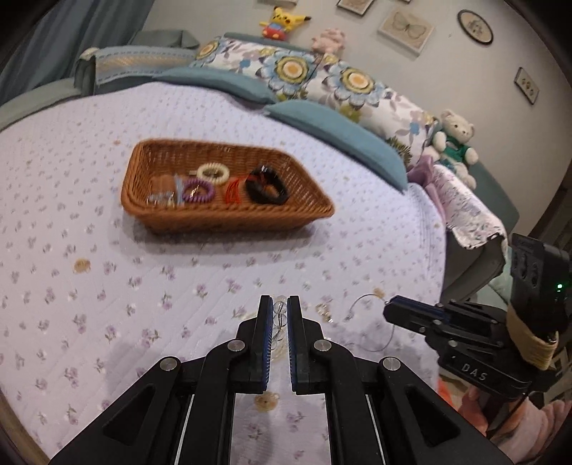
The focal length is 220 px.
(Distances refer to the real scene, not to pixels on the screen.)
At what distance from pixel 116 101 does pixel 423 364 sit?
3.553 ft

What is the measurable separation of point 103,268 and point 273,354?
0.645 ft

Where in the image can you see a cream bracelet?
[213, 171]

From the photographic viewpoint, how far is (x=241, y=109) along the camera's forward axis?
74.1 centimetres

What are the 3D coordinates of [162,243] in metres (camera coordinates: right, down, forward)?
(-0.139, -0.002, 0.234)

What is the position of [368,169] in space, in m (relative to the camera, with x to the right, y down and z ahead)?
(0.332, -0.285, 0.759)

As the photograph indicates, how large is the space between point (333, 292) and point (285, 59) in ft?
3.699

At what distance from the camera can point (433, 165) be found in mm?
856

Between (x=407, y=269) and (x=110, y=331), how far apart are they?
48.0 centimetres

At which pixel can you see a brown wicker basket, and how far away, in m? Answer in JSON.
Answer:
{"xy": [228, 214], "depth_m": 0.230}

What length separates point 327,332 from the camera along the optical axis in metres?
0.234

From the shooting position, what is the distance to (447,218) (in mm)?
599

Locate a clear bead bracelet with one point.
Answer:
(280, 315)

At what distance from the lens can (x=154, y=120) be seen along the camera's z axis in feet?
1.517

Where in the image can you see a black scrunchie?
[266,186]

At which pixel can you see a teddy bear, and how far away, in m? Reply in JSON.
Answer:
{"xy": [456, 142], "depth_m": 0.861}

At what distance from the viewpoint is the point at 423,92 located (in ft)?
2.830

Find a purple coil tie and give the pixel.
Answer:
(198, 190)

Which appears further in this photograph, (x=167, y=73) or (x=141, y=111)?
(x=167, y=73)

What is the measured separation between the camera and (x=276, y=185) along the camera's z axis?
14.40 inches

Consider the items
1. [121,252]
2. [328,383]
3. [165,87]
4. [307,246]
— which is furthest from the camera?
[165,87]

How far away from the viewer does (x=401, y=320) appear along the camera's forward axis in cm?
15.6

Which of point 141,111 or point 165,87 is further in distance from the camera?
point 165,87
